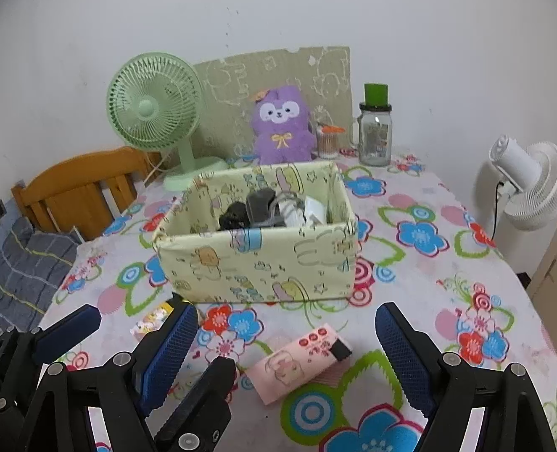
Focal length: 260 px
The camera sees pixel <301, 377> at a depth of 19 cm.
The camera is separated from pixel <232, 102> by 62 cm.
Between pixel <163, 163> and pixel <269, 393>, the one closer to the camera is pixel <269, 393>.
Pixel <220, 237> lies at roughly 22 cm from the camera.
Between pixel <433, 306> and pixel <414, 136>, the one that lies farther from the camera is pixel <414, 136>.
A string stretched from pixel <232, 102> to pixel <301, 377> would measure 64 cm.
